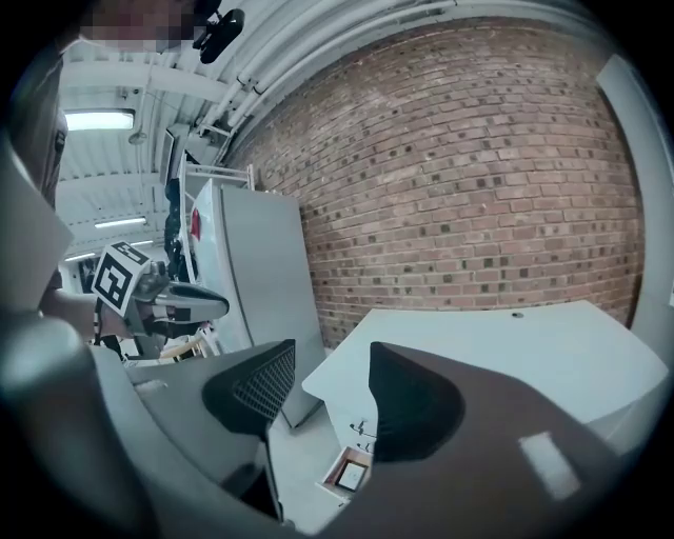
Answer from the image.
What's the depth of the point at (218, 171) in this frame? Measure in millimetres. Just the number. 1081
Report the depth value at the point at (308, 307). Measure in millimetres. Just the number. 1000
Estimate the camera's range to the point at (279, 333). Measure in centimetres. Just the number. 79.1
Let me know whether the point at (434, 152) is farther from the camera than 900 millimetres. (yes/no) No
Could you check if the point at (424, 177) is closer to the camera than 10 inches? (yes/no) No
